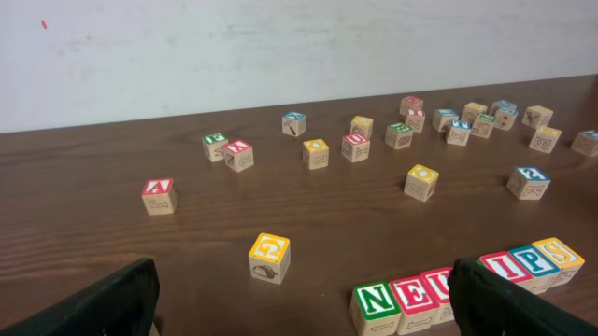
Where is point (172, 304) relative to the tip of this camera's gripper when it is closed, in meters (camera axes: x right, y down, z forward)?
(-0.111, 0.085, 0.168)

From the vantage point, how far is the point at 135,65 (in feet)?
1.725

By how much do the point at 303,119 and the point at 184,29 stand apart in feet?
0.840

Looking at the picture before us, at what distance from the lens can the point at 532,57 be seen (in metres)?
0.732

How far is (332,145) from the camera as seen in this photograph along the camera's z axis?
19.39 inches

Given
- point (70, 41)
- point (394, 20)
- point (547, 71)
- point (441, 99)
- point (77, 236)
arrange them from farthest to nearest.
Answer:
1. point (547, 71)
2. point (441, 99)
3. point (394, 20)
4. point (70, 41)
5. point (77, 236)

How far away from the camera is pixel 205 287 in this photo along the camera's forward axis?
27.7cm

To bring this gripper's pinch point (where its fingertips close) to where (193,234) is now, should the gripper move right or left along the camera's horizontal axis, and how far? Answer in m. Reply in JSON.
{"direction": "left", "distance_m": 0.116}

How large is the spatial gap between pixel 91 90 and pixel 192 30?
0.686 feet

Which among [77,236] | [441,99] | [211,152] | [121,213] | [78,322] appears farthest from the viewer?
[441,99]

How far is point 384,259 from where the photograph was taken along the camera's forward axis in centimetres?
30.4

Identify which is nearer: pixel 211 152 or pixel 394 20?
pixel 211 152

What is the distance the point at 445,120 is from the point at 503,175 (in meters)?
0.138

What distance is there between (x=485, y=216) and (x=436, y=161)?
0.119 meters

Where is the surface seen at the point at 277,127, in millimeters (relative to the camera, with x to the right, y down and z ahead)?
(-43, -75, 548)

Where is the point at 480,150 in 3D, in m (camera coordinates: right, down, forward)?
(0.285, -0.029, 0.478)

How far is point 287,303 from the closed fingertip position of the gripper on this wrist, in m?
0.189

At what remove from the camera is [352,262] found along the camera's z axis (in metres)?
0.301

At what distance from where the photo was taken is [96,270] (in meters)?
0.292

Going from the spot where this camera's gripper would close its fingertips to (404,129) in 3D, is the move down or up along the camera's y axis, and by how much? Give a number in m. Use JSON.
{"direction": "up", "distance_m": 0.095}

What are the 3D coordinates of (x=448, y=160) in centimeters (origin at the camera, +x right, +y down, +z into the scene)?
(22.4, -1.3, 45.7)

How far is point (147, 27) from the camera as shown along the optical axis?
1.639ft

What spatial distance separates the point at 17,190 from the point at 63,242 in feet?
0.485

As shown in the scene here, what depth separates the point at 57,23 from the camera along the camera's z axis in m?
0.467

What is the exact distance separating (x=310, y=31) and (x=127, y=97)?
0.360 metres

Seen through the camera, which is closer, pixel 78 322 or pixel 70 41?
pixel 78 322

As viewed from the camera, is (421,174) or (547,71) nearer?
(421,174)
